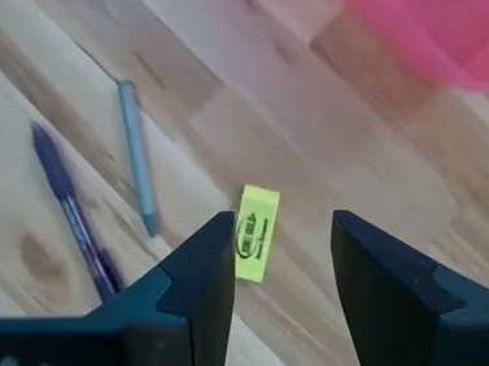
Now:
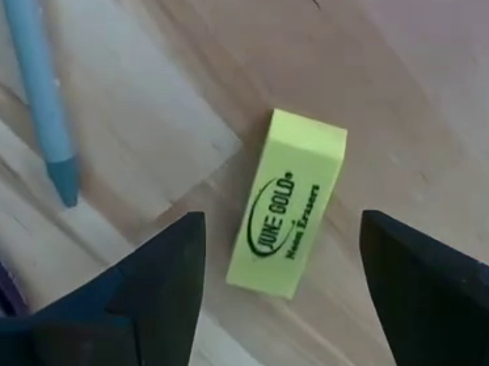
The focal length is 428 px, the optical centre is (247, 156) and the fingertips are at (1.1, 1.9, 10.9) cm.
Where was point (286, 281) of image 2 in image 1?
[257, 272]
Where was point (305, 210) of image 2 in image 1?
[262, 232]
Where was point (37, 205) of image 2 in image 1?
[136, 240]
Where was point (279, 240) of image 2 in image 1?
[252, 249]
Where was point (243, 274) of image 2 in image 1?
[235, 269]
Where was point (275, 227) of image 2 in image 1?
[249, 242]
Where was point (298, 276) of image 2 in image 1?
[263, 269]
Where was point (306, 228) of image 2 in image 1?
[264, 242]
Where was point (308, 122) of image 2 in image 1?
[261, 189]
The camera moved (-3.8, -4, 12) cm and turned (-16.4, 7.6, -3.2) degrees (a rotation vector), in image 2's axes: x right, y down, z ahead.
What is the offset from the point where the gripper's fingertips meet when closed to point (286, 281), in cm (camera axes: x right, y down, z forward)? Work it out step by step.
Same point in image 1: (257, 272)
Lens distortion: small
With the camera's turn undone = (257, 272) rotated by (16.4, -7.6, 3.2) degrees = (197, 146)
Shift in y = 146 - 281 = -135 px
Pixels from centre = 146 - 156 = -10 px
Depth = (focal length * move down - pixels from centre * move ahead) / shift = (428 * (-4) - (-10) * 12) / (-135) = (-1712 - (-120)) / (-135) = -1592 / (-135) = 11.8 cm
Right of the camera = (x - centre x) * depth / focal length = (286 - 247) * 11.8 / 428 = 1.1 cm
Down from the camera = (y - centre y) * depth / focal length = (281 - 156) * 11.8 / 428 = 3.4 cm
From the fingertips = (right, down, depth) - fingertips = (1.1, 3.4, 11.8) - (1.1, 1.9, 10.9) = (0.0, 1.5, 0.9) cm
Between the fingers? no
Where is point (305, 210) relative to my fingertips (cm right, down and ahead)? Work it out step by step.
Same point in image 1: (262, 232)
Lens distortion: small
With the camera's turn undone = (262, 232) rotated by (16.4, -7.6, 3.2) degrees = (204, 108)
Shift in y = 108 - 210 = -102 px
Pixels from centre = 108 - 156 = -48 px
Depth = (focal length * move down - pixels from centre * move ahead) / shift = (428 * (-4) - (-48) * 12) / (-102) = (-1712 - (-576)) / (-102) = -1136 / (-102) = 11.1 cm
Right of the camera = (x - centre x) * depth / focal length = (305 - 247) * 11.1 / 428 = 1.5 cm
Down from the camera = (y - centre y) * depth / focal length = (210 - 156) * 11.1 / 428 = 1.4 cm
From the fingertips = (right, down, depth) - fingertips = (1.5, 1.4, 11.1) - (1.1, 1.9, 10.9) = (0.4, -0.5, 0.2) cm
Between the fingers? yes
